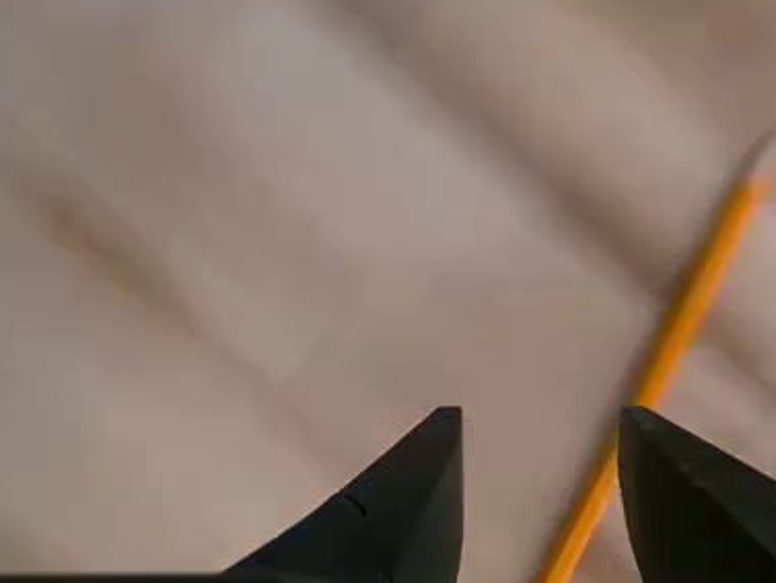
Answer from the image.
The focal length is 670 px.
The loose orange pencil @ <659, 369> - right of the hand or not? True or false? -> true
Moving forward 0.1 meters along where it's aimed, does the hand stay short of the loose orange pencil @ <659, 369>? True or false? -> false
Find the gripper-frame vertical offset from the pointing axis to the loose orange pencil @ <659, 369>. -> down 0.022 meters
